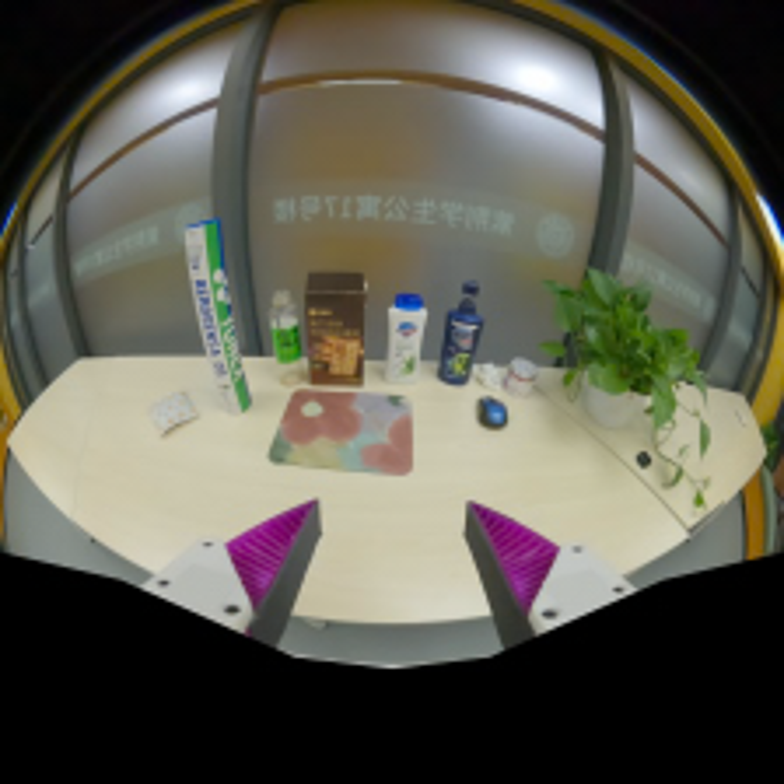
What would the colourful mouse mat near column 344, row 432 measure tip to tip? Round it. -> about 26 cm
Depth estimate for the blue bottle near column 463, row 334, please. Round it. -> about 62 cm
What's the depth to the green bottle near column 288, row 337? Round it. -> about 60 cm
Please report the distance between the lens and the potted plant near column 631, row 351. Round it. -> about 46 cm
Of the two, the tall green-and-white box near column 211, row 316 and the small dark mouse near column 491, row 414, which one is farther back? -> the small dark mouse
